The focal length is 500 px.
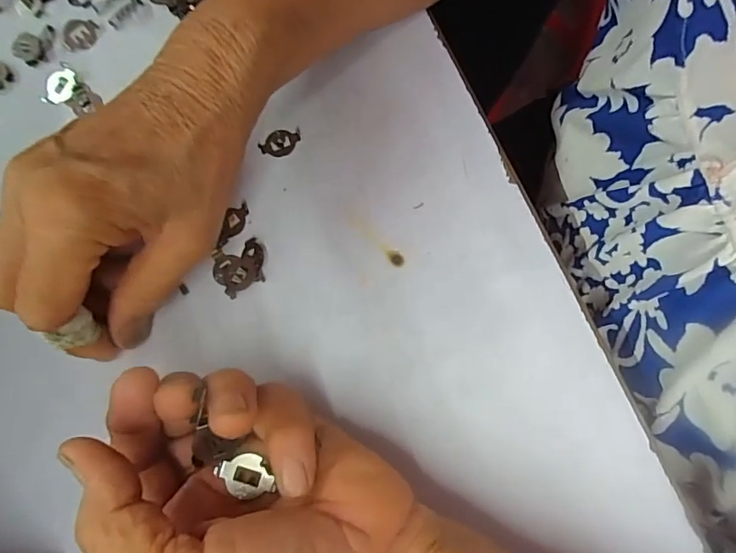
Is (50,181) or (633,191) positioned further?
(633,191)

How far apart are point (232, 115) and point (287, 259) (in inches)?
2.98

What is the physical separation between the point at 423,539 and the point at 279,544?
0.153 ft

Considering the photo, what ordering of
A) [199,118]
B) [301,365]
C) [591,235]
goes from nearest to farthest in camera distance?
[199,118]
[301,365]
[591,235]

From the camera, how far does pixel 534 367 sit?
0.768 ft

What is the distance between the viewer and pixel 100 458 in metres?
0.158

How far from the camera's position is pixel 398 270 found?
246 mm

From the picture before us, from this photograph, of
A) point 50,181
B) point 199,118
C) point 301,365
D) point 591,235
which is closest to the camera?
point 50,181

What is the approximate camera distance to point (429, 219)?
0.253 m

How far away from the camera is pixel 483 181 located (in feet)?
0.847

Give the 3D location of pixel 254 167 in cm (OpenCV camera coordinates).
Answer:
(-6.1, -5.8, 26.5)

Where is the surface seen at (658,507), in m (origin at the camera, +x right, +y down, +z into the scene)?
(0.126, 0.100, 0.215)

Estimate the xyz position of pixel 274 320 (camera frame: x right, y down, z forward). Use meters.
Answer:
(-0.046, 0.021, 0.242)

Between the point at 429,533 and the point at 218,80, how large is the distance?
0.611ft

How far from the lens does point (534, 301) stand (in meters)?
0.239

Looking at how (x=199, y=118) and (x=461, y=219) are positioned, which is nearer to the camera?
(x=199, y=118)

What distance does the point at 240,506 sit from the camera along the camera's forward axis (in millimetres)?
187

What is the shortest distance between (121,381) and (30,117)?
7.65 inches

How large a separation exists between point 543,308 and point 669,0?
150 mm

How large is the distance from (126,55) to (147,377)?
0.677 feet

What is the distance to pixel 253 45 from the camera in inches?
7.98

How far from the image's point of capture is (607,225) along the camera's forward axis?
262 millimetres
